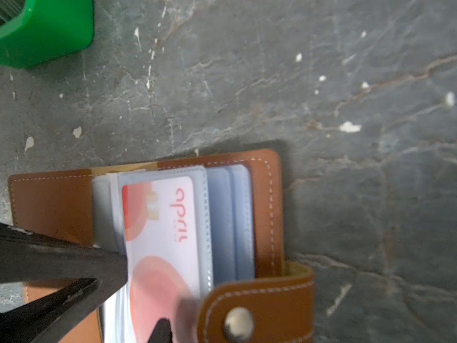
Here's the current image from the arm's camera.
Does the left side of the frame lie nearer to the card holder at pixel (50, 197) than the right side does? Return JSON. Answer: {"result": "yes"}
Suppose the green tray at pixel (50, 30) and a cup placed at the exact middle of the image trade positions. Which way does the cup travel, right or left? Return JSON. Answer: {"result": "left"}
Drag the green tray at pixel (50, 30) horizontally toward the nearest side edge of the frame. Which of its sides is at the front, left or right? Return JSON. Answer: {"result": "left"}
